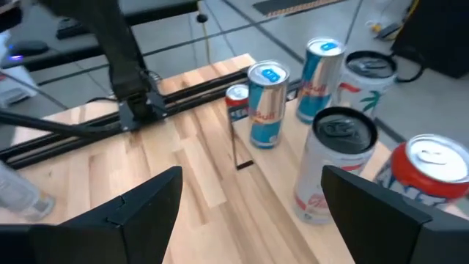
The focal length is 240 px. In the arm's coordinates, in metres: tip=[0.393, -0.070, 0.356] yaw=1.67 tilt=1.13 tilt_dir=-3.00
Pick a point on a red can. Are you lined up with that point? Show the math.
Red can: at (427, 182)
Going straight down, the gripper lands: below the image
Gap right in the image ≈ 0.152 m
Gap up in the image ≈ 0.051 m
Image right, in the arm's axes = (cos(yaw), sin(yaw)) = (cos(1.67), sin(1.67)) = (-0.099, 0.995)
Image up, in the arm's axes = (-sin(yaw), cos(yaw)) = (-0.995, -0.099)
Move = gap right × image right + gap up × image up = 0.152 × (-0.099, 0.995) + 0.051 × (-0.995, -0.099) = (-0.066, 0.146) m
Goal = tip + move = (0.393, -0.070) + (-0.066, 0.146) = (0.327, 0.076) m
Length of the move = √((-0.066)² + 0.146²) = 0.160 m
Lined up (within 0.02 m)? 0.160 ≥ 0.02, so no
